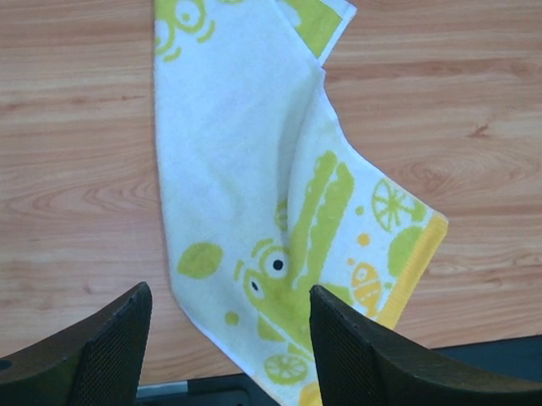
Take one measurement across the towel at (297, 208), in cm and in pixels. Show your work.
Physical size ≈ 22.9 cm
Opposite edges: (164, 222), (414, 197)
Size in pixels = √((414 - 164)² + (222 - 197)²) = 251 px
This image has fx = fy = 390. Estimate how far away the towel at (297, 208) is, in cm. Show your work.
Distance from the camera = focal length · physical size / size in pixels = 390 · 22.9 / 251 = 35.6 cm
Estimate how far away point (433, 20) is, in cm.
36.6
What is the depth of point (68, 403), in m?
0.075
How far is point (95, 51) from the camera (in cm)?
33.4
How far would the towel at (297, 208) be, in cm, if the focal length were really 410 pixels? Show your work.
Distance from the camera = focal length · physical size / size in pixels = 410 · 22.9 / 251 = 37.4 cm
